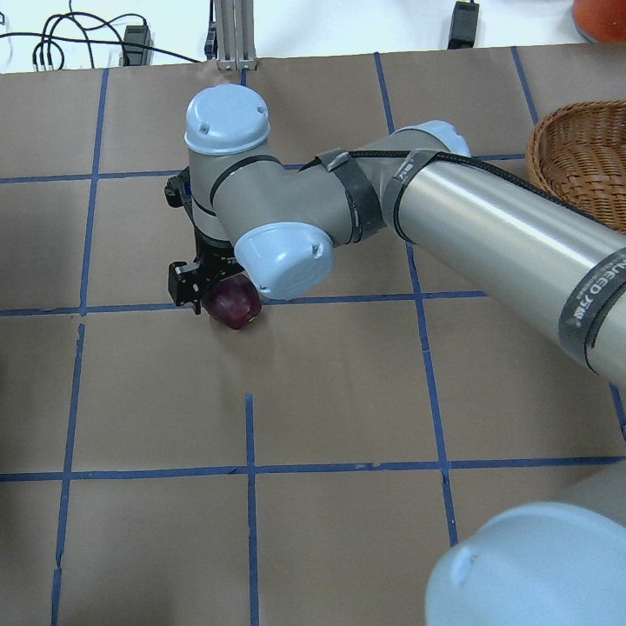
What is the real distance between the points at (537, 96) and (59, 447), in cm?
93.4
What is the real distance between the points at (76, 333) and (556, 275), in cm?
66.6
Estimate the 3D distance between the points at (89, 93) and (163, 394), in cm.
57.5
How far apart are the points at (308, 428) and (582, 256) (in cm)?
49.9
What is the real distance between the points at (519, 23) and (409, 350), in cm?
77.4
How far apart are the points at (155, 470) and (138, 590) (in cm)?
14.3
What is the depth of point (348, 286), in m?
0.885
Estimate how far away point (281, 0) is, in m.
1.244
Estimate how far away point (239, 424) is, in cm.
80.8
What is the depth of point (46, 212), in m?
0.973
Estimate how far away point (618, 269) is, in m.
0.332
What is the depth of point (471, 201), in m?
0.433
